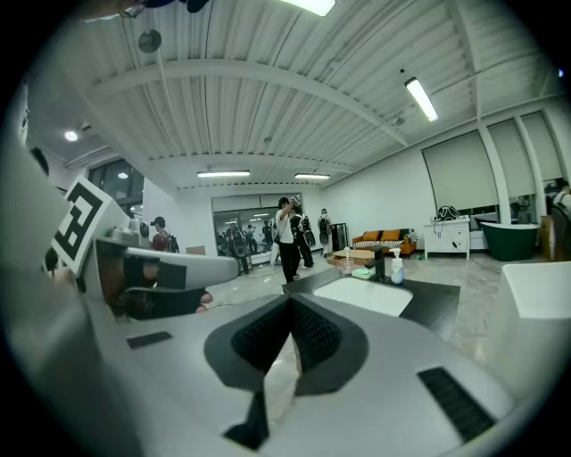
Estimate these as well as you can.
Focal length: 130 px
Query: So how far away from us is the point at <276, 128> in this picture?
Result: 2082 mm
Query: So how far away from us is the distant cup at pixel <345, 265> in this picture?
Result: 836 mm
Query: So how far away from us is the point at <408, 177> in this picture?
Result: 2728 mm
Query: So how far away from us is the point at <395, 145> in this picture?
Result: 2637 mm
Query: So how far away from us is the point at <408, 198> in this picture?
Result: 2834 mm
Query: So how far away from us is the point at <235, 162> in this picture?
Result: 2688 mm
